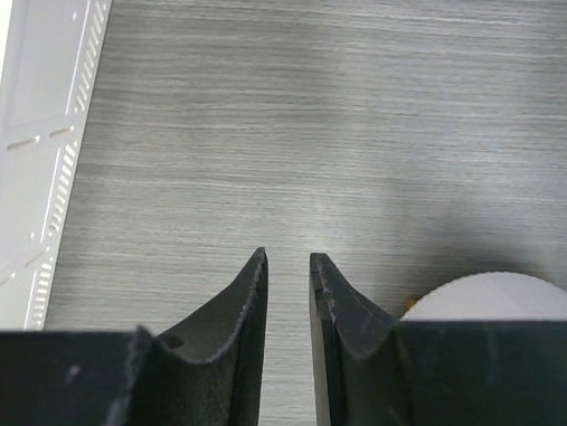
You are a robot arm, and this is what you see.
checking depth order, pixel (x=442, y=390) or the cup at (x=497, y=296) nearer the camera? Pixel (x=442, y=390).
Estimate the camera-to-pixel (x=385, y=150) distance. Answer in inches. 11 in.
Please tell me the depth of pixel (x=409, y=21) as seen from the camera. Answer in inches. 10 in.
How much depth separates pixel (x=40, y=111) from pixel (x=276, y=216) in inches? 3 in.
